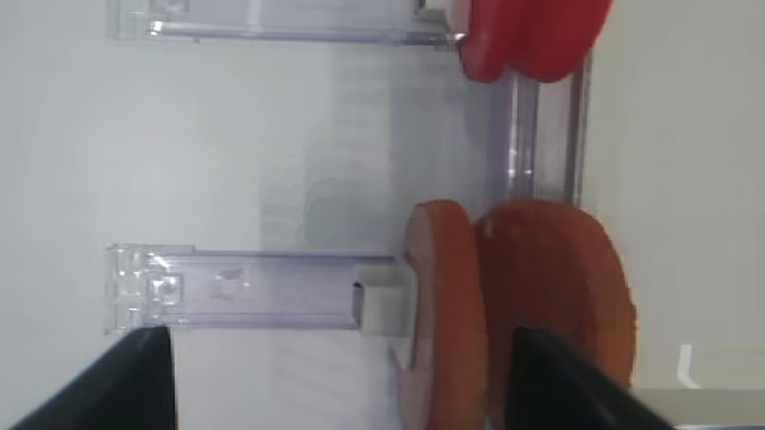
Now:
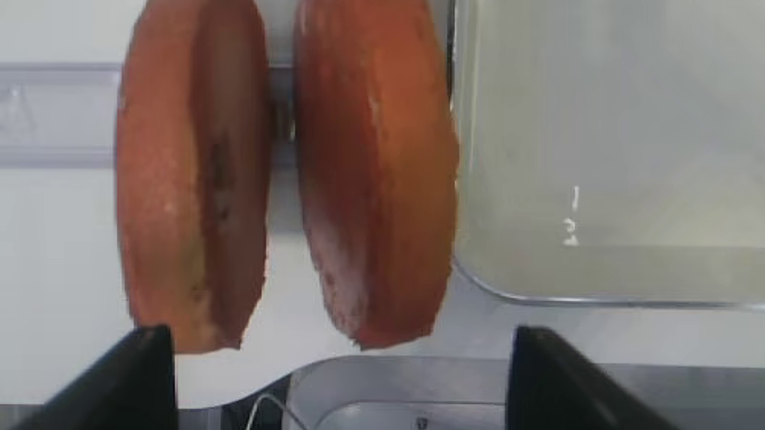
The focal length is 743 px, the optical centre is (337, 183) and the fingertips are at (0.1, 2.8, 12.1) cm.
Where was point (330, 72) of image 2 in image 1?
[531, 264]
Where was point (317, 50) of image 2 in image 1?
[508, 250]
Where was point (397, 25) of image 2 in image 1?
[594, 238]
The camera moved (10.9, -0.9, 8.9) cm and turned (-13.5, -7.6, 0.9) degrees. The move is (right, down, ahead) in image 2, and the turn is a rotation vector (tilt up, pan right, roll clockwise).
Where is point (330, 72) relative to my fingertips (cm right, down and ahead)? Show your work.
Match in image 1: (531, 264)
Lens distortion: small
With the camera's turn undone = (531, 264) rotated by (13.5, 7.6, -0.9) degrees = (642, 84)
Disparity in x = 642 - 330 = 312 px
Pixels from centre = 642 - 337 = 305 px
Depth = (focal length * move right - pixels from centre * move ahead) / disparity = (743 * 10.9 - 305 * 8.9) / 312 = (8098.7 - 2714.5) / 312 = 5384.2 / 312 = 17.3 cm
Right of the camera = (x - centre x) * depth / focal length = (330 - 337) * 17.3 / 743 = -0.2 cm
Down from the camera = (y - centre y) * depth / focal length = (72 - 183) * 17.3 / 743 = -2.6 cm
From the fingertips = (right, down, depth) - fingertips = (-0.2, -2.6, 17.3) - (0.1, 2.8, 12.1) = (-0.3, -5.4, 5.2) cm
Between the fingers? no
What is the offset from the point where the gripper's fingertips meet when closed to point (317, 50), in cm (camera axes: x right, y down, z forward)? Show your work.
Match in image 1: (508, 250)
Lens distortion: small
With the camera's turn undone = (508, 250) rotated by (13.5, 7.6, -0.9) degrees = (617, 69)
Disparity in x = 617 - 317 = 300 px
Pixels from centre = 617 - 337 = 280 px
Depth = (focal length * move right - pixels from centre * move ahead) / disparity = (743 * 10.9 - 280 * 8.9) / 300 = (8098.7 - 2492) / 300 = 5606.7 / 300 = 18.7 cm
Right of the camera = (x - centre x) * depth / focal length = (317 - 337) * 18.7 / 743 = -0.5 cm
Down from the camera = (y - centre y) * depth / focal length = (50 - 183) * 18.7 / 743 = -3.3 cm
From the fingertips = (right, down, depth) - fingertips = (-0.5, -3.3, 18.7) - (0.1, 2.8, 12.1) = (-0.6, -6.1, 6.6) cm
Between the fingers? no
